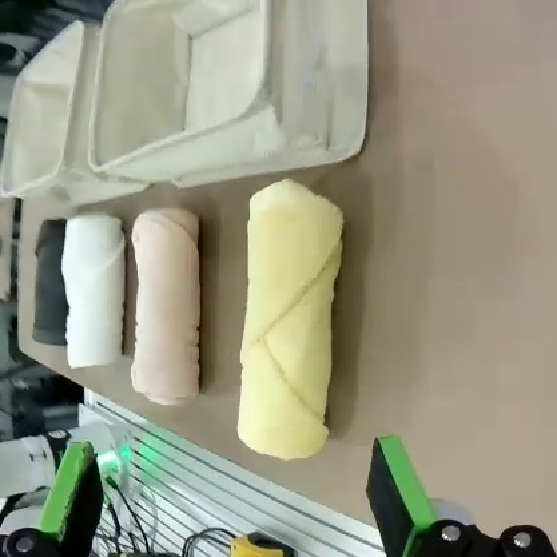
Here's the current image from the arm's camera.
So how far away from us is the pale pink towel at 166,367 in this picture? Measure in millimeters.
514
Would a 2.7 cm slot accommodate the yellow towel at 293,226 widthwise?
no
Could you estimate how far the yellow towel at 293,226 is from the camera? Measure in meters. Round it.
0.36
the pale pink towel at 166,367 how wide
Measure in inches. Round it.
3
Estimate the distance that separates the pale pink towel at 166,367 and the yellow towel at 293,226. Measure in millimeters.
228
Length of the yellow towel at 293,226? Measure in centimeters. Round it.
22
